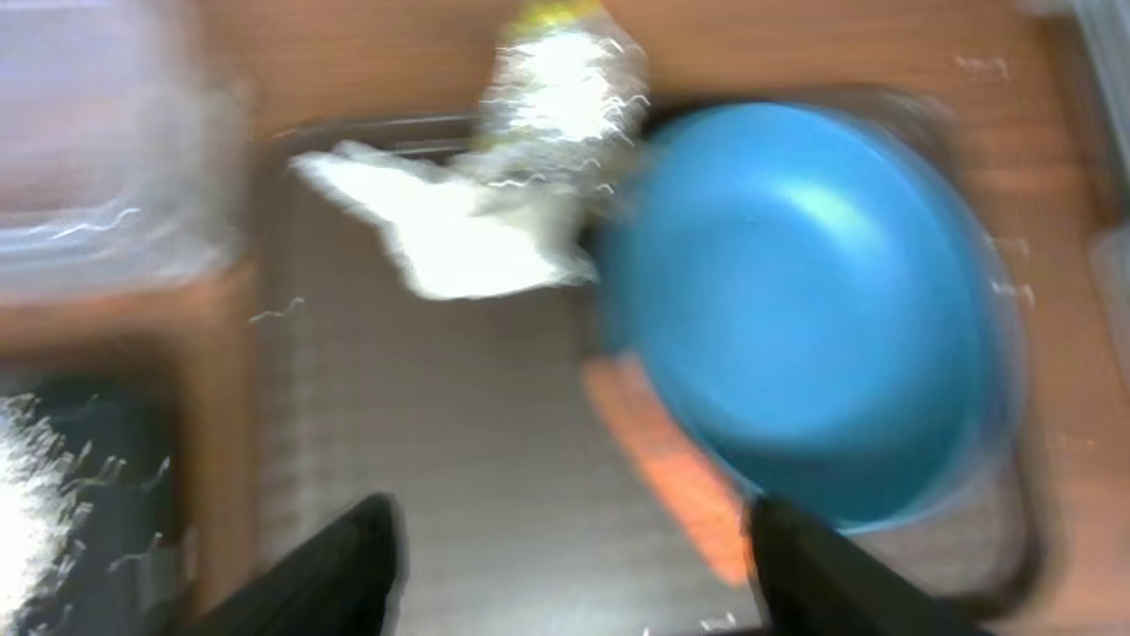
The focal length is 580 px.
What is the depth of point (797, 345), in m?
0.321
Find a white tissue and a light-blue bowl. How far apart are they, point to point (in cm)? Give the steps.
White tissue: pixel (481, 237), depth ≈ 30.3 cm
Light-blue bowl: pixel (818, 324), depth ≈ 32.4 cm
Offset in the image plane ≈ 19.3 cm
Depth offset = 32.4 - 30.3 = 2.1 cm
Distance = √(offset in the image plane² + depth offset²) = √(19.3² + 2.1²) = 19.4 cm
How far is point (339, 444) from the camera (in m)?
0.291
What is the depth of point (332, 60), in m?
0.333
